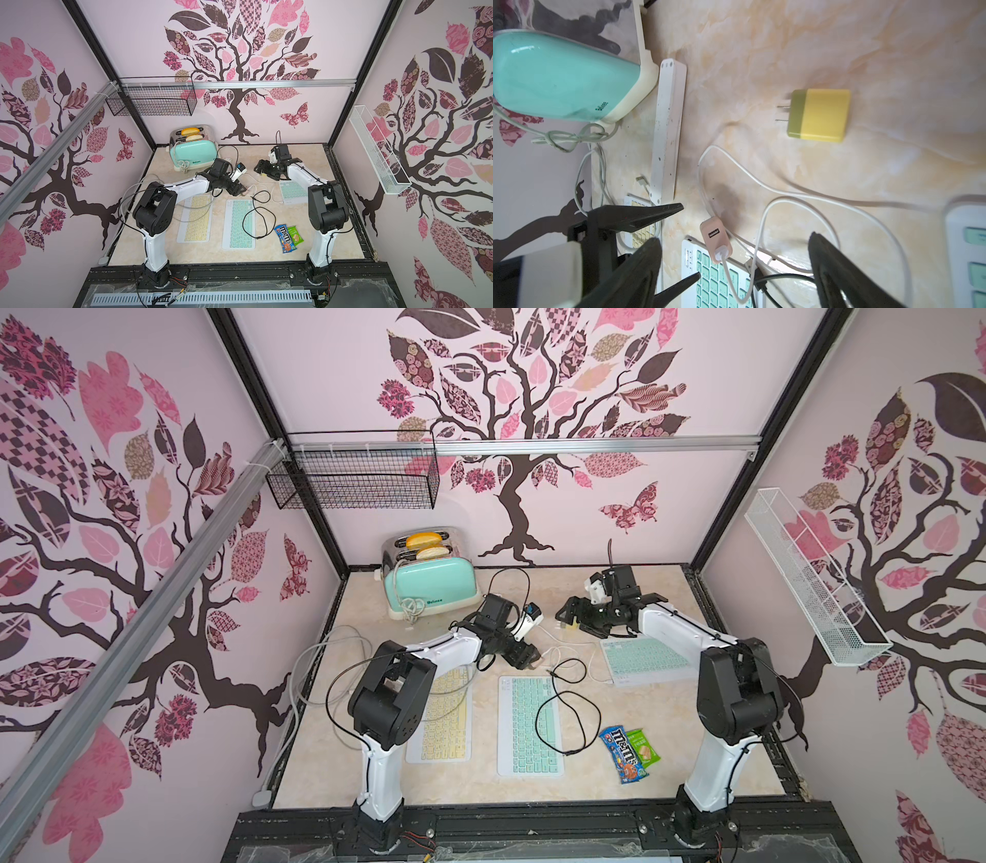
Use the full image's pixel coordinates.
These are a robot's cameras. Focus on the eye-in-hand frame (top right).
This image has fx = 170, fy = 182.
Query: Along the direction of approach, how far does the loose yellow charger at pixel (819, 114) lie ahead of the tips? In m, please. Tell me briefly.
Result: Approximately 0.082m.
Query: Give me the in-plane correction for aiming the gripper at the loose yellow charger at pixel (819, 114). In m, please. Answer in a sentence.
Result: The move is 0.073m to the right and 0.046m up.
